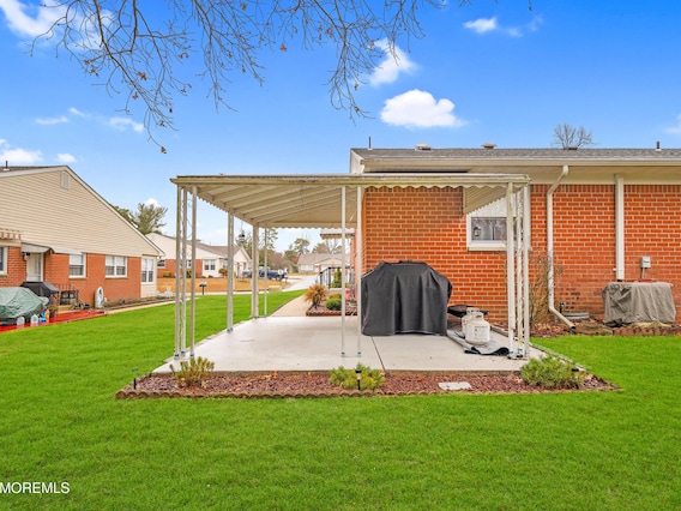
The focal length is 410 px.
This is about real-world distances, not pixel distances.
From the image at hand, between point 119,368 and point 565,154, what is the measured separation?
939cm

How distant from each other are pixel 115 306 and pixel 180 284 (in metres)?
15.7

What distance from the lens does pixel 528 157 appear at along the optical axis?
8036mm

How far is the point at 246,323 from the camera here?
9280 mm

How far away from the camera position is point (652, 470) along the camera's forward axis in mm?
2808

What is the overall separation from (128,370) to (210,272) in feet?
141

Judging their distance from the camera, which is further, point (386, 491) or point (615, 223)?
point (615, 223)

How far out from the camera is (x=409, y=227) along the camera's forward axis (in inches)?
334

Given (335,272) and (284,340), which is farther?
(335,272)

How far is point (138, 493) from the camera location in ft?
8.33

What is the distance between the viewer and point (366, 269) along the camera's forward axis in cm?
859

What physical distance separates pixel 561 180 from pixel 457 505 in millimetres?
7879

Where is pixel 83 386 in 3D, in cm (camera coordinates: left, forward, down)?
(305, 486, 156)

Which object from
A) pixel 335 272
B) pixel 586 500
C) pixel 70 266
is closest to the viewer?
pixel 586 500

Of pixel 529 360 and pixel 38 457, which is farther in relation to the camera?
pixel 529 360

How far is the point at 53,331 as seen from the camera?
1022 centimetres

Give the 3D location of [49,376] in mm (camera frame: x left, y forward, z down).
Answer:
(3885, 5466, 1610)

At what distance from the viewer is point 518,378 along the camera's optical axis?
16.2 feet

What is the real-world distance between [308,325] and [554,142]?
80.7 ft

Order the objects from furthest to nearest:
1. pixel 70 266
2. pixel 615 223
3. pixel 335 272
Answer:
pixel 335 272, pixel 70 266, pixel 615 223

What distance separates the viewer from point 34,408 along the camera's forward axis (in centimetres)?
410

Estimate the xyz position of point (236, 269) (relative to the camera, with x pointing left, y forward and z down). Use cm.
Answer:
(1426, 5652, 190)

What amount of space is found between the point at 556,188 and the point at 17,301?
15.0 meters
